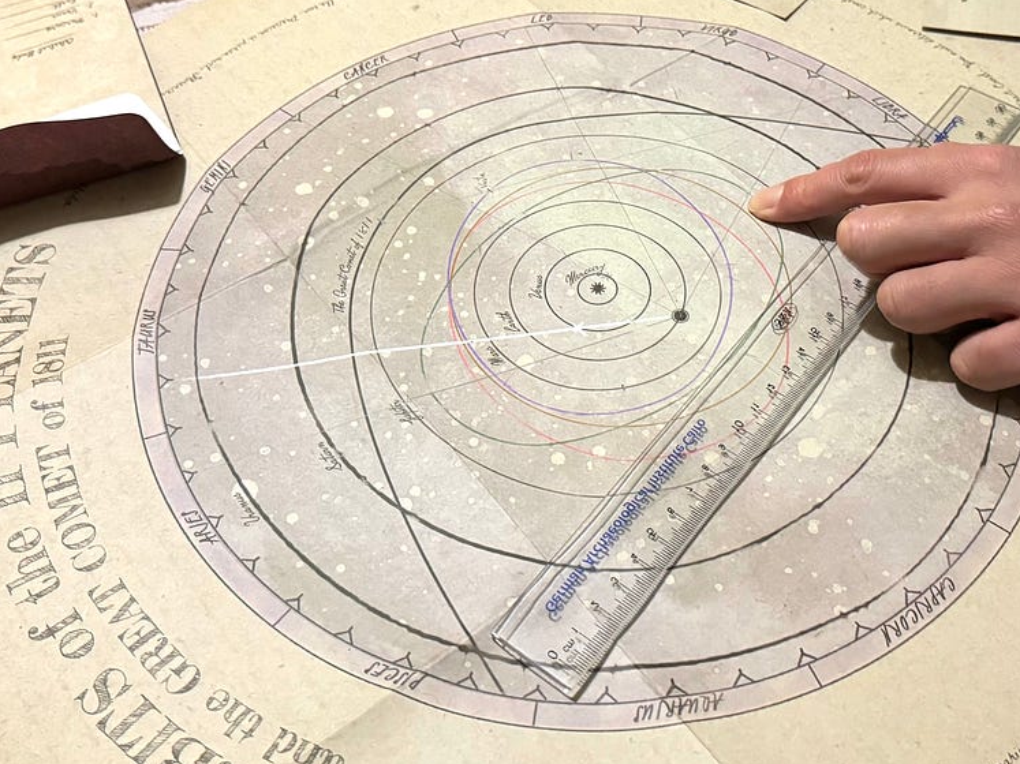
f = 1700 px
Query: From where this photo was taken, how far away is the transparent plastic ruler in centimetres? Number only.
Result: 57.5
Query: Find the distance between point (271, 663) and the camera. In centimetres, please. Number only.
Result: 52.1
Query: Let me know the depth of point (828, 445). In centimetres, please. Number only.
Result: 57.9
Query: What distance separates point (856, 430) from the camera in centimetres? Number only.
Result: 58.4
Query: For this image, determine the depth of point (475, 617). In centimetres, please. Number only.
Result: 53.1
